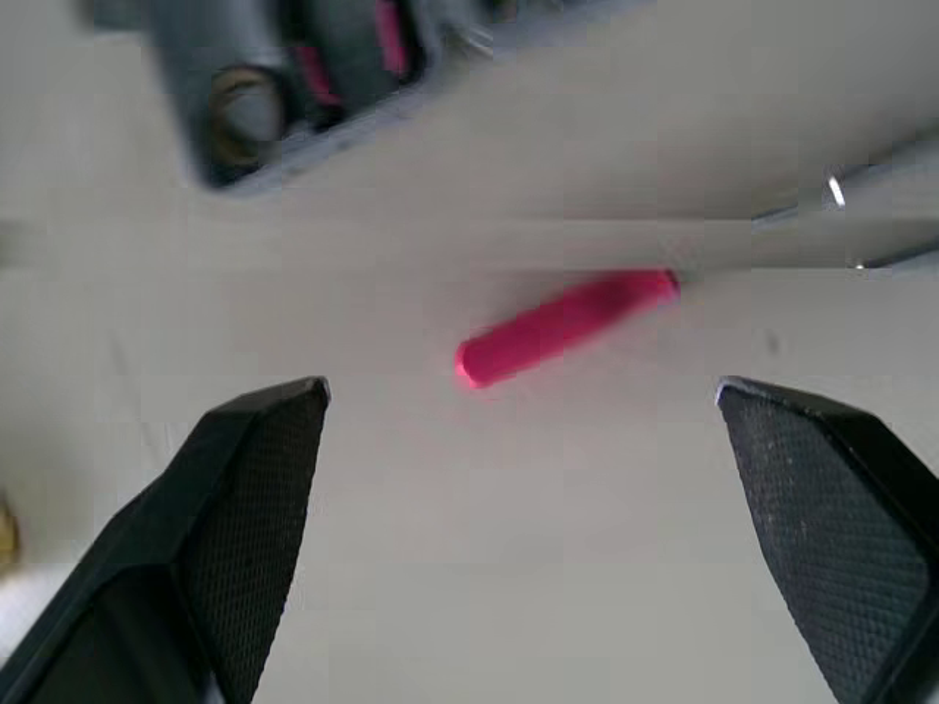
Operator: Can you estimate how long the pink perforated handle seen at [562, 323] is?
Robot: Approximately 90 mm.
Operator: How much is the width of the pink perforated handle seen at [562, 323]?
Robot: Approximately 20 mm.
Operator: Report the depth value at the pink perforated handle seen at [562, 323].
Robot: Approximately 221 mm.
